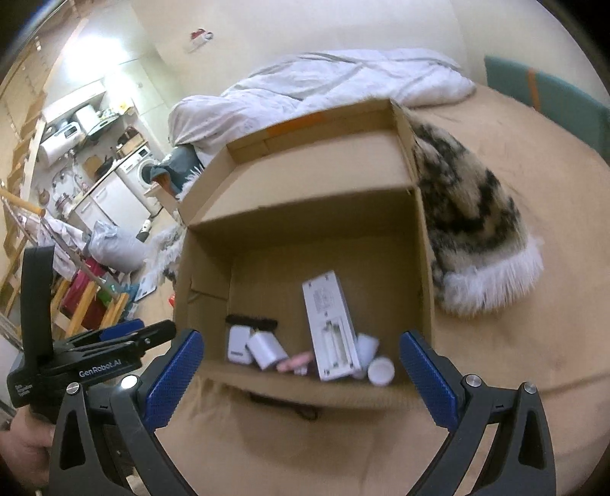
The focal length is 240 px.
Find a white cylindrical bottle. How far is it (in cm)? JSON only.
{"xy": [368, 347], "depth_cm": 23.4}
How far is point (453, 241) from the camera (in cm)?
25.9
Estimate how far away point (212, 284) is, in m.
0.323
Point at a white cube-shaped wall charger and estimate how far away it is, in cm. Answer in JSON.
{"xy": [264, 349], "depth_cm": 26.4}
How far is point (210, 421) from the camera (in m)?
0.255
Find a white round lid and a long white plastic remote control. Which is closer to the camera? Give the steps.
White round lid: at (381, 372), depth ≈ 20.2 cm
Long white plastic remote control: at (331, 327), depth ≈ 24.6 cm
Comparison: 20.2 < 24.6
Closer to the camera: white round lid
